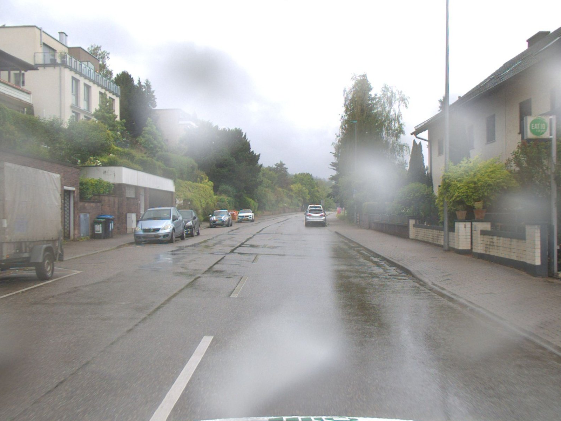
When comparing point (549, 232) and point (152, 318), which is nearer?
point (152, 318)

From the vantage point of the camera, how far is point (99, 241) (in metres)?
25.6

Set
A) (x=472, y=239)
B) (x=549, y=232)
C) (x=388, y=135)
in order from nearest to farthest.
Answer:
(x=549, y=232) → (x=472, y=239) → (x=388, y=135)

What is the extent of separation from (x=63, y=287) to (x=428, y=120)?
29432mm

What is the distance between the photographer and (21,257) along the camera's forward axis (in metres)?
11.9

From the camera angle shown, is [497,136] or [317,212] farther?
[317,212]

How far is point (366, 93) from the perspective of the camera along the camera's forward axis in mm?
62044

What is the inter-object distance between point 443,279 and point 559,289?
2.57 meters

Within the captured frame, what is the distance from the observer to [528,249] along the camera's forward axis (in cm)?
1299

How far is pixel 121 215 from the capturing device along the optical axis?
32.2 m

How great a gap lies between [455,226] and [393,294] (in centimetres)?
1006

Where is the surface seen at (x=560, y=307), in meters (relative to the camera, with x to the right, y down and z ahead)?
(4.25, 1.40, 8.59)

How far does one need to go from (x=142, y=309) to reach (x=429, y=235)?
53.3ft

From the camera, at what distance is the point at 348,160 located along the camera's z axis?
62195mm

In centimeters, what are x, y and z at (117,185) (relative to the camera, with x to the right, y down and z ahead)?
(-940, -138, 3276)

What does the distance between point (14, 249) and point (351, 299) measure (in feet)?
22.6

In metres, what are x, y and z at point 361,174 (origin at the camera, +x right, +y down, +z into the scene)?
(6.98, -2.93, 48.72)

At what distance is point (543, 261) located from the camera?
12390 mm

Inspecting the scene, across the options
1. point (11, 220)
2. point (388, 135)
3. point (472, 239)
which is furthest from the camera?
point (388, 135)

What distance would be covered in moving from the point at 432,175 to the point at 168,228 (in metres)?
18.0

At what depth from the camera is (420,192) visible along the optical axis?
29.9 meters

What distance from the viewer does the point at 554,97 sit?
21831 millimetres

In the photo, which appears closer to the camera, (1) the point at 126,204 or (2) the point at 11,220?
(2) the point at 11,220
